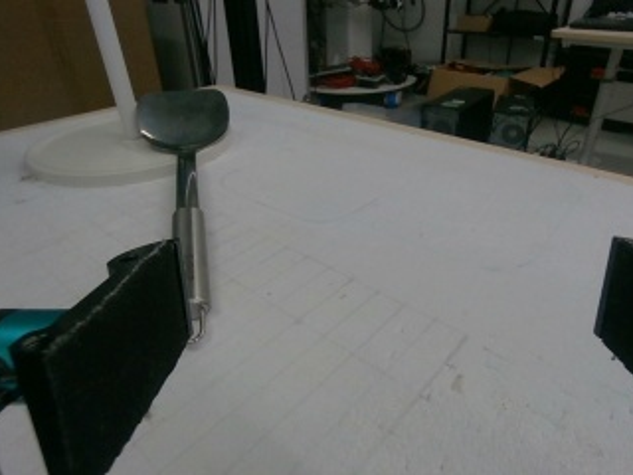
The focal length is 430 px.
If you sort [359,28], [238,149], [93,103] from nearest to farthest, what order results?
[238,149] → [93,103] → [359,28]

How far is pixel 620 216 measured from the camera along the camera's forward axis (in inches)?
12.52

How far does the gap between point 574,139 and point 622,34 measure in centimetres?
107.7

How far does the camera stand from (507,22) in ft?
8.653

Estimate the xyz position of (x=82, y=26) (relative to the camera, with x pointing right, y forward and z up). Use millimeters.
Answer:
(-900, 1710, 813)

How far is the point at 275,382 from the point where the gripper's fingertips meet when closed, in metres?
0.118

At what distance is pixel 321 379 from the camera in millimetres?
205

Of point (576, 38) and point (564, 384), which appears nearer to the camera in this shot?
point (564, 384)

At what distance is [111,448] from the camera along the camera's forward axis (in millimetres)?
67

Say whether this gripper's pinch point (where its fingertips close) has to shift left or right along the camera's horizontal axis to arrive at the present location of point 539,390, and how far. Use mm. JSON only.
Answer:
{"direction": "right", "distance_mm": 86}

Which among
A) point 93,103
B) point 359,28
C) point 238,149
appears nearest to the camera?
point 238,149

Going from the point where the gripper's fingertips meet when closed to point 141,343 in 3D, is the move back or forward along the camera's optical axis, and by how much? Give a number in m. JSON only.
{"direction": "back", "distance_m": 0.036}

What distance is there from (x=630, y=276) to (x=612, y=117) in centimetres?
201.1

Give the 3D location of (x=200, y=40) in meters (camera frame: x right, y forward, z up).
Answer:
(-0.384, 1.457, 0.657)

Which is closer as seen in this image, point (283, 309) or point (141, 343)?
point (141, 343)

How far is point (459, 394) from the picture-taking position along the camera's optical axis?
0.192 meters

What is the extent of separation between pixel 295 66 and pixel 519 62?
1637 millimetres

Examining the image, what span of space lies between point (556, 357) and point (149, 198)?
1.084ft

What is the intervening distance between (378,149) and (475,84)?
2260 mm

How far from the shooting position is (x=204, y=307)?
245mm

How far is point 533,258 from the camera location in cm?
27.8

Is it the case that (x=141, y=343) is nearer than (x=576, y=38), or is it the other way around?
(x=141, y=343)

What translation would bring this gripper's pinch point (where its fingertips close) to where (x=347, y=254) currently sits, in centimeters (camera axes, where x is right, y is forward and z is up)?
(0.5, 18.2, -0.5)

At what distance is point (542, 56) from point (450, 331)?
10.133 ft

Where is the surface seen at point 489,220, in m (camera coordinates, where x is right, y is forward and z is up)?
(0.133, 0.322, 0.013)

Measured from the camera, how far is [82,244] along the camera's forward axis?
1.052 feet

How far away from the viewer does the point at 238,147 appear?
48.3 cm
